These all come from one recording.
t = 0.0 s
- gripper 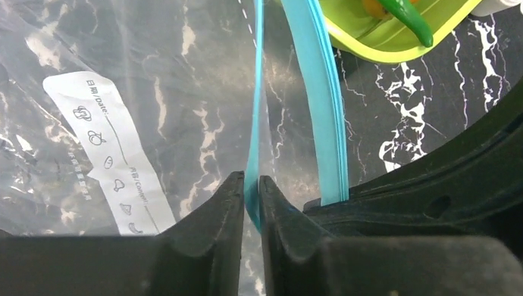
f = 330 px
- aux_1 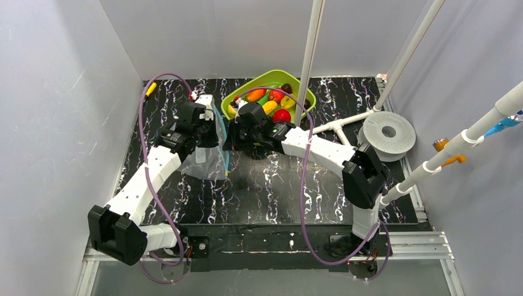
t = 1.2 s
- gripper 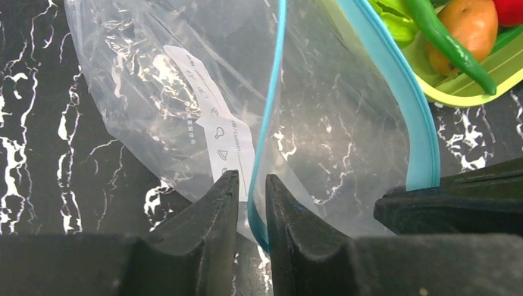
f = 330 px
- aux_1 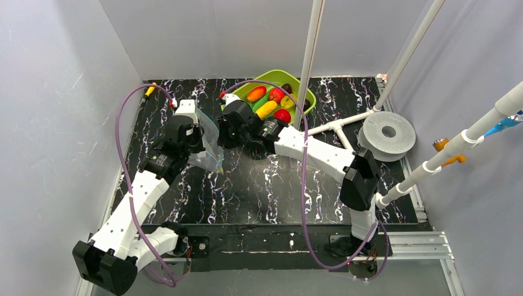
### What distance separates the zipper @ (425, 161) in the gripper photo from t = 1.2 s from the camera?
Approximately 5.2 inches.

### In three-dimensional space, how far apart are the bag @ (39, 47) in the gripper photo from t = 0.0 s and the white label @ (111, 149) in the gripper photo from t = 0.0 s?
Approximately 4.3 inches.

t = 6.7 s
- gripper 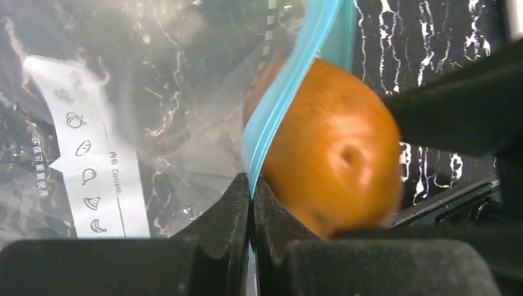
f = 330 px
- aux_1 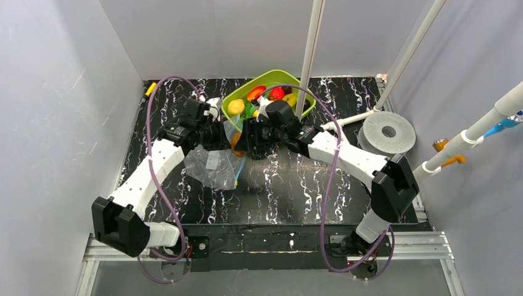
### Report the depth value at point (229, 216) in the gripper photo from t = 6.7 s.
Approximately 3.7 inches.

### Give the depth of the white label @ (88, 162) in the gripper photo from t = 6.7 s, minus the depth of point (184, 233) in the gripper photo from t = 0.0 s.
7.8 inches.

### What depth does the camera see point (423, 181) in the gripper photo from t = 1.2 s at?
Approximately 5.5 inches.

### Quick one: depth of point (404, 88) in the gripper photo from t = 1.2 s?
Approximately 4.6 inches.

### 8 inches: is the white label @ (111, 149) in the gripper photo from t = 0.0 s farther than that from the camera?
Yes.

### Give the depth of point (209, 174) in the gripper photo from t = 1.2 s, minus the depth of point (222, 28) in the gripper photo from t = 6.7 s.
2.1 inches.

